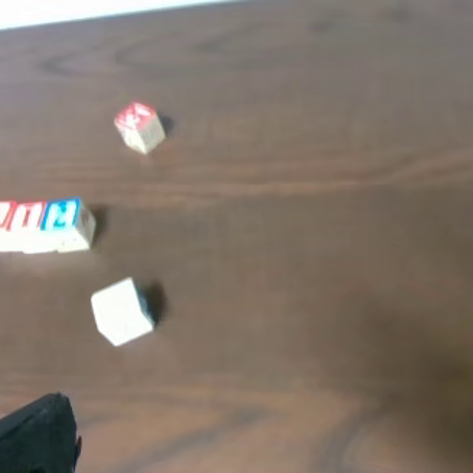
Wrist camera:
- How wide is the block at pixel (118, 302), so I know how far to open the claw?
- 3.5 cm
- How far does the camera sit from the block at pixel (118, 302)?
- 32.6 cm
